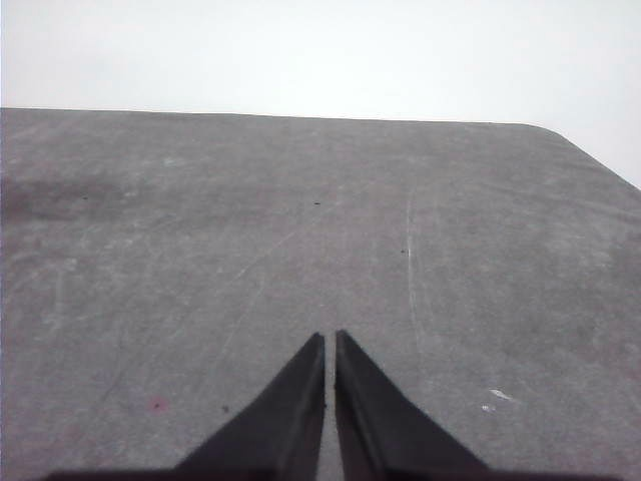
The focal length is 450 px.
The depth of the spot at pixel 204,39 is 637 mm.
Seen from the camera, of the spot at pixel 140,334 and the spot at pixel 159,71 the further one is the spot at pixel 159,71.
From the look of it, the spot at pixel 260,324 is 304 mm from the camera.
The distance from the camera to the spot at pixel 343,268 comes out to 365 mm.
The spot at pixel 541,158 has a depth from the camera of 598 mm.
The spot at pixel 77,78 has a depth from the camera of 659 mm.
